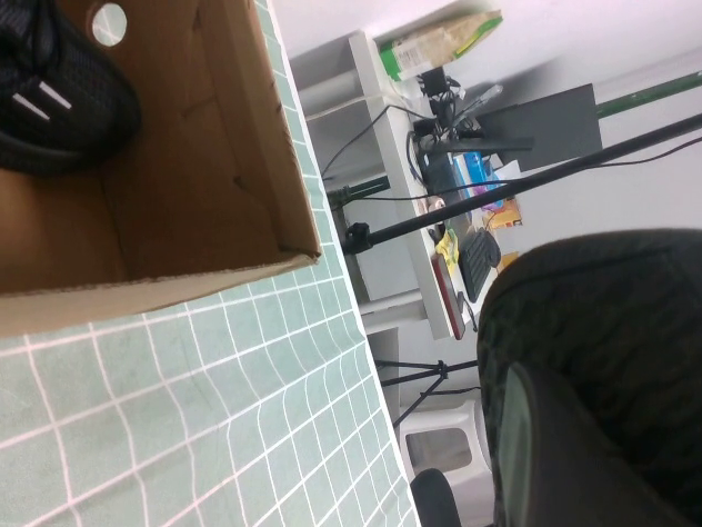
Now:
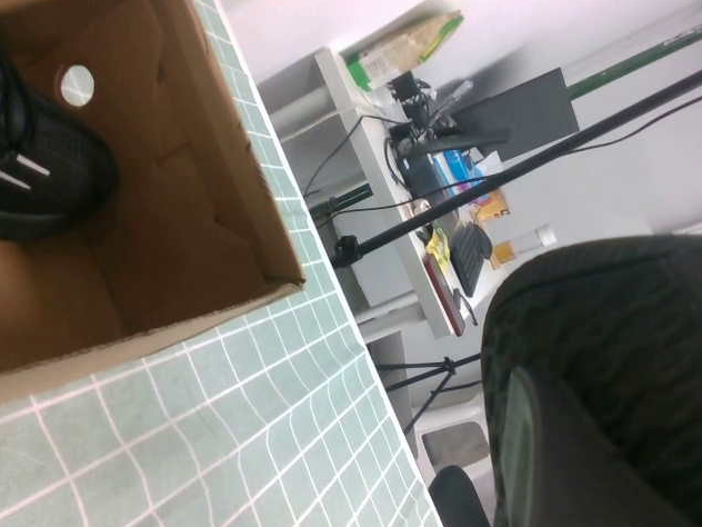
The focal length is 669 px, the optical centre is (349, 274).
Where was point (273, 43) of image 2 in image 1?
[309, 20]
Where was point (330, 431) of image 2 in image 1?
[321, 416]
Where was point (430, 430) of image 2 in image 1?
[414, 431]
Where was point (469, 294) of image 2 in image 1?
[472, 299]
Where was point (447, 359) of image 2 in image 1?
[440, 363]
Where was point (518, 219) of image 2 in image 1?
[529, 231]
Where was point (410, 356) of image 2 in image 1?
[404, 355]
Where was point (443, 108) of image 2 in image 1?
[469, 109]
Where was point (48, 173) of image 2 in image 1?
[69, 107]
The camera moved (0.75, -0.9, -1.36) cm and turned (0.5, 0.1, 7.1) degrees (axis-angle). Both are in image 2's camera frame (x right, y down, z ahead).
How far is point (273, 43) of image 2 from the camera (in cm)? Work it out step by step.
In image 1: (309, 20)
Lens distortion: small
Corrected for the turn = (309, 20) rotated by (-0.5, -0.1, -7.1) degrees = (277, 34)
Parallax in y = 34 - 43 = -9 px, too small to triangulate
Depth ≈ 100.0 cm
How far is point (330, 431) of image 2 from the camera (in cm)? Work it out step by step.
In image 1: (321, 416)
Lens distortion: small
Corrected for the turn = (321, 416) rotated by (-0.5, -0.1, -7.1) degrees = (338, 425)
Parallax in x = 338 - 330 = 8 px, too small to triangulate
Depth ≈ 57.5 cm
